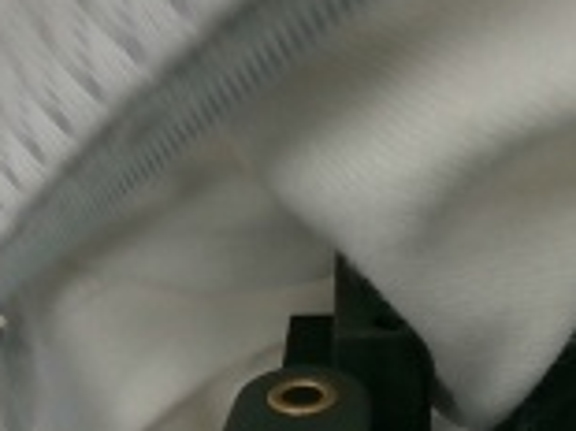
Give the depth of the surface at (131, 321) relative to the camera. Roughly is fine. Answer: roughly 12cm
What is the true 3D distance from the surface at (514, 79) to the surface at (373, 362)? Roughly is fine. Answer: roughly 3cm
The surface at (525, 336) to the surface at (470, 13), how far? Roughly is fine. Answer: roughly 3cm
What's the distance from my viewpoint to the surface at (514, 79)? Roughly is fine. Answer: roughly 7cm
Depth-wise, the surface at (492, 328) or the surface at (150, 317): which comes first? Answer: the surface at (492, 328)
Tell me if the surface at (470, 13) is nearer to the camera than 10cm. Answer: yes
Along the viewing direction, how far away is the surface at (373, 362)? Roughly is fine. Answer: roughly 8cm
